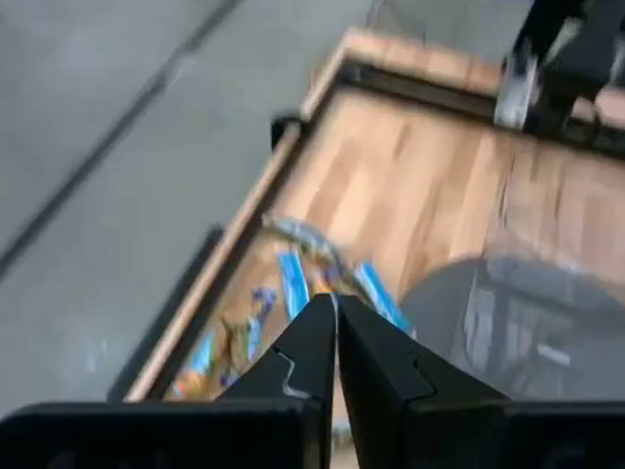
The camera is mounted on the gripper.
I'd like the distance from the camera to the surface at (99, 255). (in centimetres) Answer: The depth is 156.4 cm.
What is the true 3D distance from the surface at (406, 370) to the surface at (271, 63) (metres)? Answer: Roughly 2.271 m in a straight line.
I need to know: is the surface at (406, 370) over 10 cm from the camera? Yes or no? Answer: No.
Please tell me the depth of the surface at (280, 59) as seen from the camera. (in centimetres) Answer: The camera is 215.5 cm from the surface at (280, 59).
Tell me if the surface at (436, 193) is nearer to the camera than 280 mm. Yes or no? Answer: No.
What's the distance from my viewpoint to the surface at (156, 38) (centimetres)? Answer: Around 224.8 cm.
